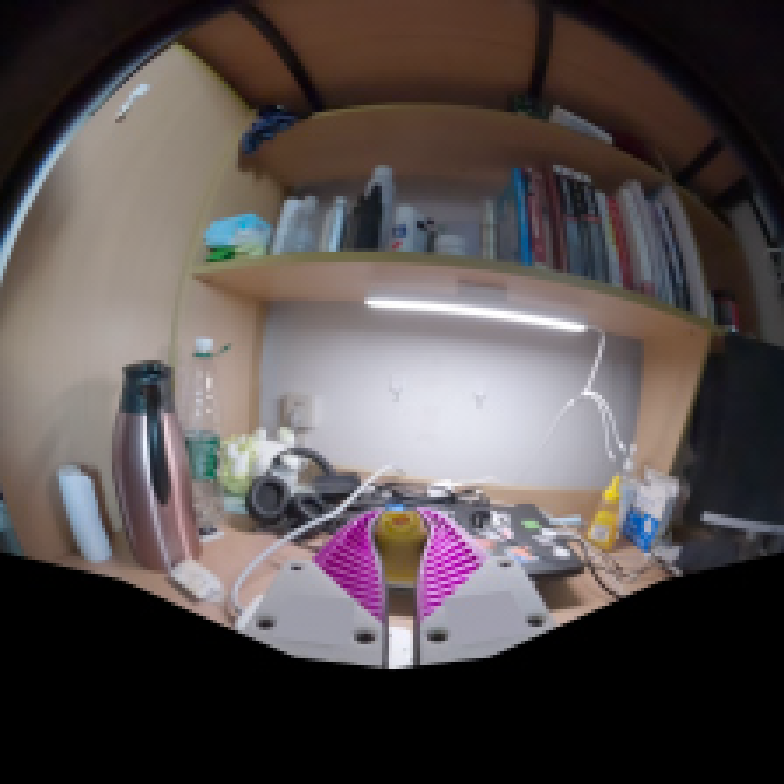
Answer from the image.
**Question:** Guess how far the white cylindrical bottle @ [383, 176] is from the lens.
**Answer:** 495 millimeters

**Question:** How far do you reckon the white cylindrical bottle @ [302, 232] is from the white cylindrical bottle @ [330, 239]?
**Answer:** 59 millimeters

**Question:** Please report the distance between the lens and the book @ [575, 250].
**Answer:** 405 millimeters

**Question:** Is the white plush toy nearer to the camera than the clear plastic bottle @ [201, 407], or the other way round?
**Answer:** The clear plastic bottle

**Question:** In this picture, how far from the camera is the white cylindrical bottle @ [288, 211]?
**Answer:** 452 millimeters

